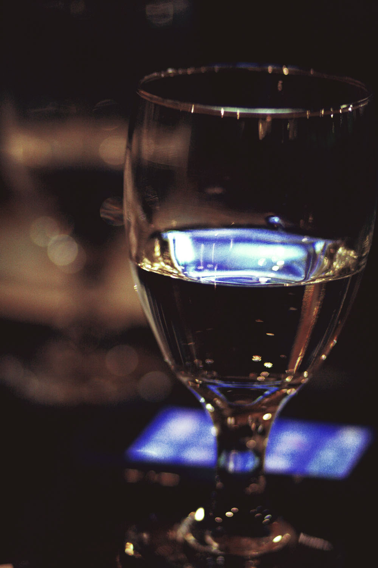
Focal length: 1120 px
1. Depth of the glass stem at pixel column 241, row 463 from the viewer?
0.363 m.
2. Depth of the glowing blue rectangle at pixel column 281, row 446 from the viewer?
0.448 m.
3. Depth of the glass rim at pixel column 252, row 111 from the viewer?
0.326 m.
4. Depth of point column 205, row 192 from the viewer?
0.332 m.
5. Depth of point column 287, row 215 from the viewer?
0.333 m.
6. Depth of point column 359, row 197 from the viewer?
0.336 m.
